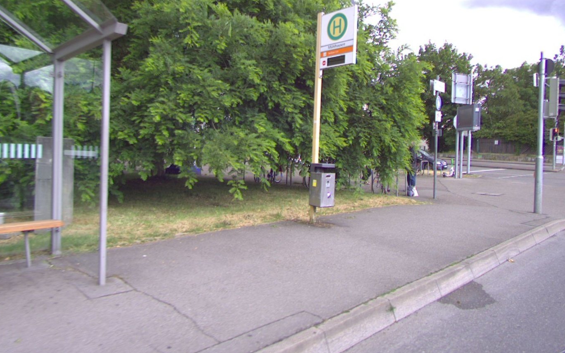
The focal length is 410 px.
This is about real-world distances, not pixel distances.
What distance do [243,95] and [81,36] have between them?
402 centimetres

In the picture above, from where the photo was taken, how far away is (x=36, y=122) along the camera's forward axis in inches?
272

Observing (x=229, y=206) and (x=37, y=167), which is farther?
(x=229, y=206)

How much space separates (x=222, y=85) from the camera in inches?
288

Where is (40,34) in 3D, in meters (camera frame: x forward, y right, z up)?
(4.27, -2.71, 1.52)

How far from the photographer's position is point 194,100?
716 centimetres

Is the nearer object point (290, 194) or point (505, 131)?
point (290, 194)

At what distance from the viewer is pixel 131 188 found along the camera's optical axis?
36.6 ft

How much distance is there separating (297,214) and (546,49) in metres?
7.68

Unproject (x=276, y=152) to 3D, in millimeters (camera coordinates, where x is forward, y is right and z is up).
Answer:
(8551, -126, 493)

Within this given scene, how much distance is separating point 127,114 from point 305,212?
394 cm

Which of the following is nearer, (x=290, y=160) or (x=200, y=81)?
(x=200, y=81)

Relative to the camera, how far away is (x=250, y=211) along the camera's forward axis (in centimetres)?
744

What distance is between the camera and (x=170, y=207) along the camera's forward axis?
8.01m

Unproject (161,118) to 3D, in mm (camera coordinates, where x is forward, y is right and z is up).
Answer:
(7155, -2179, 1004)

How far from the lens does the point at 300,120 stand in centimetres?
854

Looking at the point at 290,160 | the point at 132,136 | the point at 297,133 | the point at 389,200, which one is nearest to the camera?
the point at 132,136

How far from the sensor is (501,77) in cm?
5077

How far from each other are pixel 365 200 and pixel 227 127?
4039 mm

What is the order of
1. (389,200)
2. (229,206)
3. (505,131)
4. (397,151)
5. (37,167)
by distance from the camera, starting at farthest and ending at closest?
(505,131) → (397,151) → (389,200) → (229,206) → (37,167)

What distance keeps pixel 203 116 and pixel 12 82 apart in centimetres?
335

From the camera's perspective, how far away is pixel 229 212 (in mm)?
7302

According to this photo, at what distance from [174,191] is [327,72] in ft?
16.6
